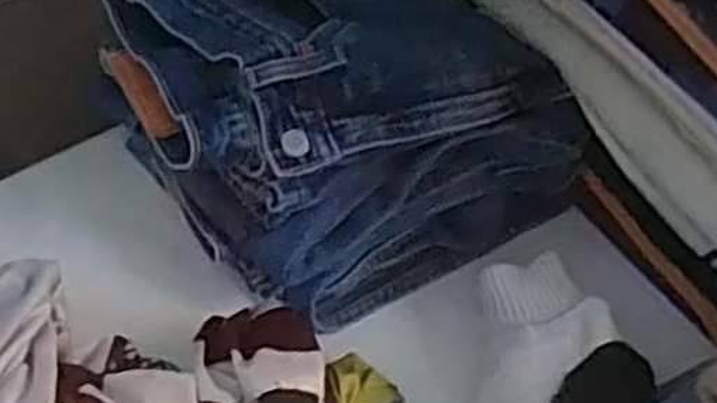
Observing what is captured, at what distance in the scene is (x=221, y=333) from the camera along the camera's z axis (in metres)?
0.573

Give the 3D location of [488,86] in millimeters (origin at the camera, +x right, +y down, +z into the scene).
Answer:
(78, -70, 603)

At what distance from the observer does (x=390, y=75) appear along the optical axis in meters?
0.590

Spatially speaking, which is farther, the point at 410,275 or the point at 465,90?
the point at 410,275

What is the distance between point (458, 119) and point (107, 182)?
0.891 ft

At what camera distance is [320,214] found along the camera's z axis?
1.978ft

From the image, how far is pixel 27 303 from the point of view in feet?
1.932

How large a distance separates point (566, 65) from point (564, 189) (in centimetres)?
8.6

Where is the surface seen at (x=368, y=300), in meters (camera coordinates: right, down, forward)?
(0.006, 0.065, 0.652)

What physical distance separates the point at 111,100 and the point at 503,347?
0.323 m

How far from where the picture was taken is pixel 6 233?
694 millimetres

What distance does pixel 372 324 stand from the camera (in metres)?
0.653

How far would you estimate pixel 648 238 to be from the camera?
0.635m

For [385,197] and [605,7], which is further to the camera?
[385,197]

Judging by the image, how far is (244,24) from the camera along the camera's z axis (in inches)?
24.35

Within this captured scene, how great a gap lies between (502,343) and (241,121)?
0.200 meters

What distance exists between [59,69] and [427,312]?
0.714 metres

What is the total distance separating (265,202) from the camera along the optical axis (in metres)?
0.588

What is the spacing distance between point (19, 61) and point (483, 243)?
0.732 metres

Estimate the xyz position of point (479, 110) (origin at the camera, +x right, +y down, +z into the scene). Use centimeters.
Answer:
(7.3, -5.5, 60.4)
